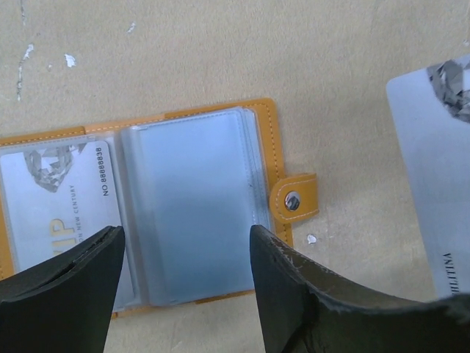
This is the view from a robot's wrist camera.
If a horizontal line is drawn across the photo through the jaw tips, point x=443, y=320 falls below it.
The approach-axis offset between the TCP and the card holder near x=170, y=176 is 3 centimetres.
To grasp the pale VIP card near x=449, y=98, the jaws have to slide right.
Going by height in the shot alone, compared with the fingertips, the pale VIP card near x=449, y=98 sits higher.
